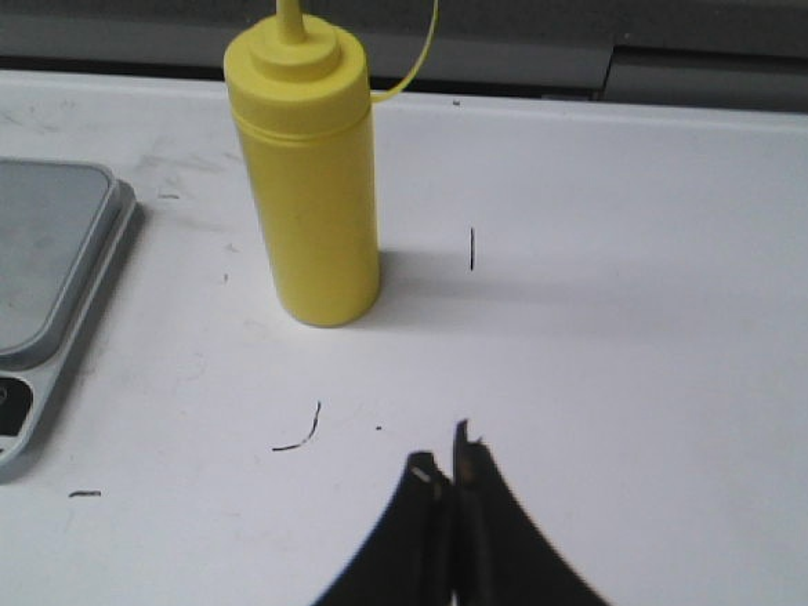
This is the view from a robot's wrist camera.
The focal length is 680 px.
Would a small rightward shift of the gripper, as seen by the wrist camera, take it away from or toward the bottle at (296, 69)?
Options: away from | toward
away from

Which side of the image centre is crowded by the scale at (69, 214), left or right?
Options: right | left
left

